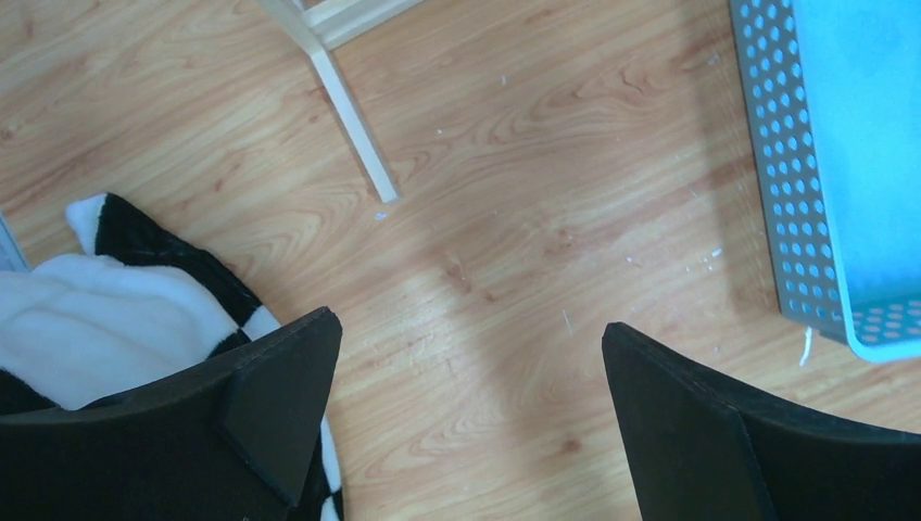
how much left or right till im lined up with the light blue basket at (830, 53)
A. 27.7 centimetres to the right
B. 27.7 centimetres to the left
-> A
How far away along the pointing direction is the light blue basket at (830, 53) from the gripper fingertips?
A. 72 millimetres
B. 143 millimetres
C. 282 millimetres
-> C
